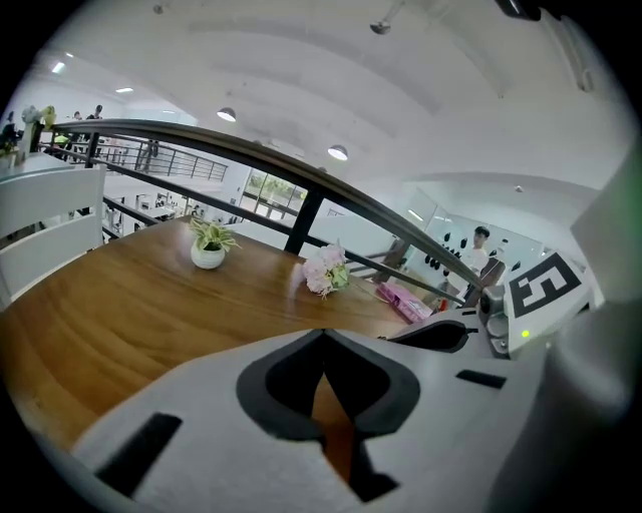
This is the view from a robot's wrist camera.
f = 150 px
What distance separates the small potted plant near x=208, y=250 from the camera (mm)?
222 millimetres
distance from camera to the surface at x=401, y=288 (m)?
0.567 metres
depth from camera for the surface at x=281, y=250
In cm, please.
48.3 centimetres
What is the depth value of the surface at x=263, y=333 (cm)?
18.8 centimetres
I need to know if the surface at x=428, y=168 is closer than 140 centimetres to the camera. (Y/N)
N
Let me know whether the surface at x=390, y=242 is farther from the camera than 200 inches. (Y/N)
N
